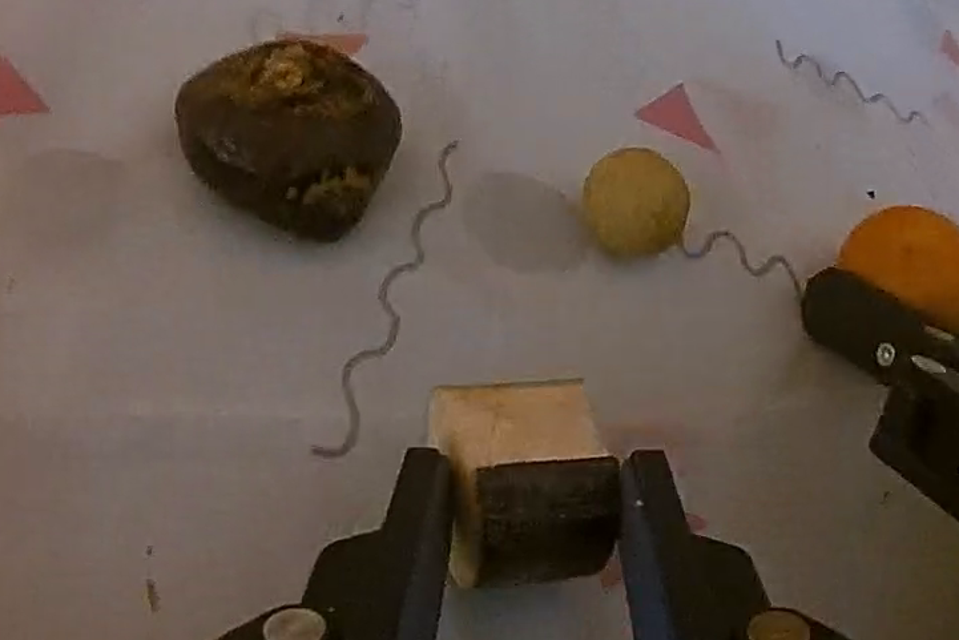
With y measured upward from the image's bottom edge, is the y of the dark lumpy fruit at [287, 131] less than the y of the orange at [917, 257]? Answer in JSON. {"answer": "no"}
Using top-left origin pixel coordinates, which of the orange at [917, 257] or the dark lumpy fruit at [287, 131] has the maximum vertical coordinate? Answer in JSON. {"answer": "the orange"}
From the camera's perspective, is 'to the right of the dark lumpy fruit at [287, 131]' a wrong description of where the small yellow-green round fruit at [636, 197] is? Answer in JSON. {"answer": "no"}
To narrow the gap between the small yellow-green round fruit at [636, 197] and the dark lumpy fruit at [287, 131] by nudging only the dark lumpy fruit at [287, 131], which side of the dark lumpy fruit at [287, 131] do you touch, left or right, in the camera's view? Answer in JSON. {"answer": "left"}
